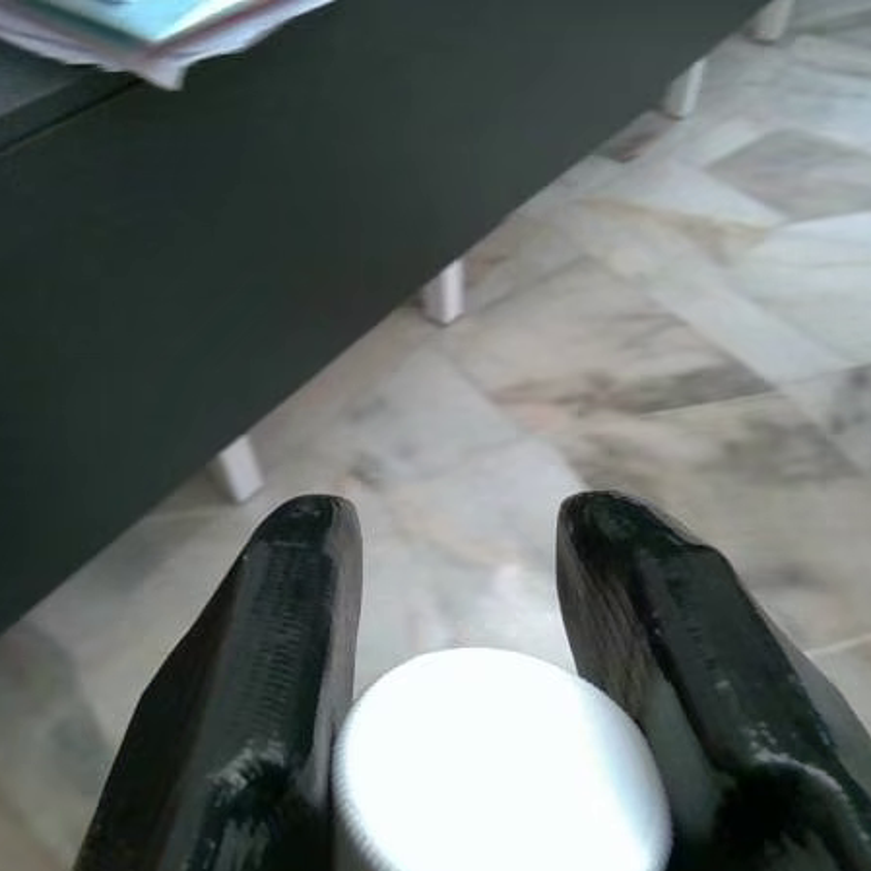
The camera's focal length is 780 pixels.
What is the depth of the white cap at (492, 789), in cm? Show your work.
Real size ≈ 2.6 cm
Opposite edges: (334, 789), (662, 789)
Size in pixels = 662 - 334 = 328 px
Distance from the camera = focal length × real size / size in pixels = 780 × 2.6 / 328 = 6.2 cm
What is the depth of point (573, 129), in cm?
87.6
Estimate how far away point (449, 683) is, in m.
0.07
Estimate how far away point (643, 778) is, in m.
0.06
